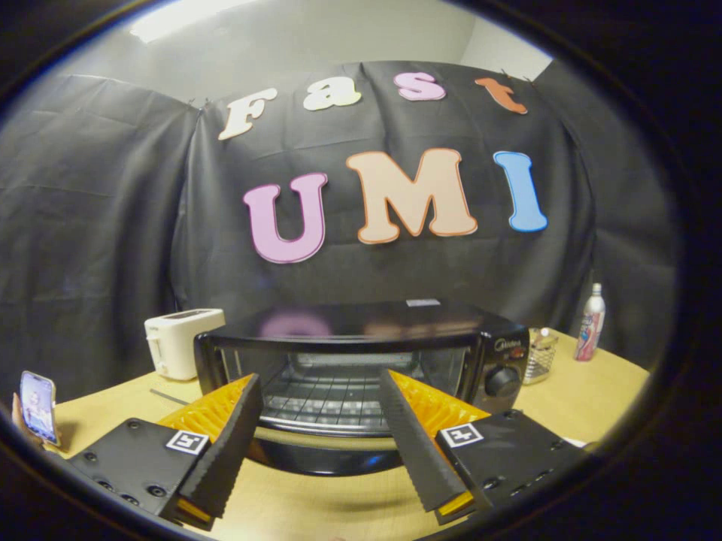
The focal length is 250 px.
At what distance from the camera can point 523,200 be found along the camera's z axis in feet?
2.14

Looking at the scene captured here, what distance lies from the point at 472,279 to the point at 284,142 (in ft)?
2.69

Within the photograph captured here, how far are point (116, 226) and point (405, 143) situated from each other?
1.02 meters

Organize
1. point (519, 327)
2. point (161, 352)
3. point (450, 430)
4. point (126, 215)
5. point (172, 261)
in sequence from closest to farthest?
point (450, 430) < point (519, 327) < point (161, 352) < point (126, 215) < point (172, 261)

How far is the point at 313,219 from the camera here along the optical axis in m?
0.72

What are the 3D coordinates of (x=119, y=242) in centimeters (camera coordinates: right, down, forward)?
(-78.4, -12.4, 51.5)

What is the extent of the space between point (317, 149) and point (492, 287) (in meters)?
0.75

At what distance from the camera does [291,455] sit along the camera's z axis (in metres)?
0.19

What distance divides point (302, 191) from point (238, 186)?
0.27m

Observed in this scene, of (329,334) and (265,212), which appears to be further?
(265,212)

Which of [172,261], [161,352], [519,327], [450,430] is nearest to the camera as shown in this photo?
[450,430]

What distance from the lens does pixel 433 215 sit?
68.0cm

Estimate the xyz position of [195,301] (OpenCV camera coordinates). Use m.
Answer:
(-0.602, 0.129, 0.754)

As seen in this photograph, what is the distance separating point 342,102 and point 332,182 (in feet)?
1.43

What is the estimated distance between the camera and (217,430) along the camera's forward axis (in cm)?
6.6

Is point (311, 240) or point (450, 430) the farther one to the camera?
point (311, 240)

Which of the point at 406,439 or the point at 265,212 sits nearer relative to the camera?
the point at 406,439

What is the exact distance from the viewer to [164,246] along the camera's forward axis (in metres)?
0.70

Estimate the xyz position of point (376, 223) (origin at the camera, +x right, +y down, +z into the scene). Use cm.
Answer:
(4.7, -15.4, 69.6)

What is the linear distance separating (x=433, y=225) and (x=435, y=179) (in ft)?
0.56

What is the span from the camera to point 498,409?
0.17 meters

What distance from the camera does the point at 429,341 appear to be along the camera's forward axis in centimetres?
18.4

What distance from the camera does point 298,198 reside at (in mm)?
735
